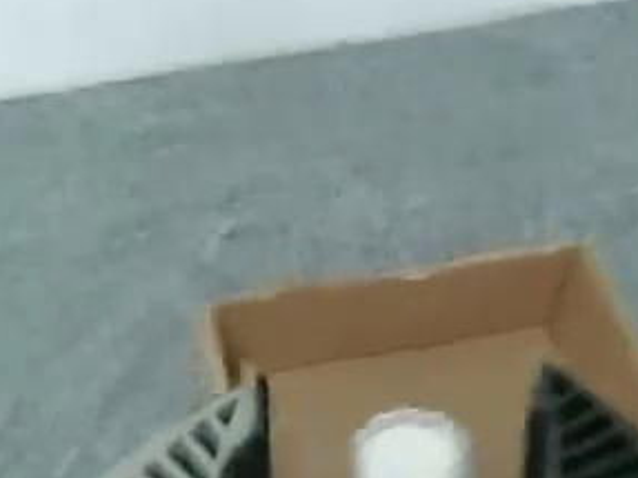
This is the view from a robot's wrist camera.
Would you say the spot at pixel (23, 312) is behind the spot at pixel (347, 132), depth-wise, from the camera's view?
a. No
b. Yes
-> a.
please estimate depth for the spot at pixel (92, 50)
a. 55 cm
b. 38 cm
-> a.
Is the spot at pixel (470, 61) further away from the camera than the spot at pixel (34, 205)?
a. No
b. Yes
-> b.
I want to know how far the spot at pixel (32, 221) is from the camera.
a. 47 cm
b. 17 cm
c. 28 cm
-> a.
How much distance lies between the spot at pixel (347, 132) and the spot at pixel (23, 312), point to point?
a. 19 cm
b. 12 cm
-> a.
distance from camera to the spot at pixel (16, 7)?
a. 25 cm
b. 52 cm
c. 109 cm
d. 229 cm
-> b.
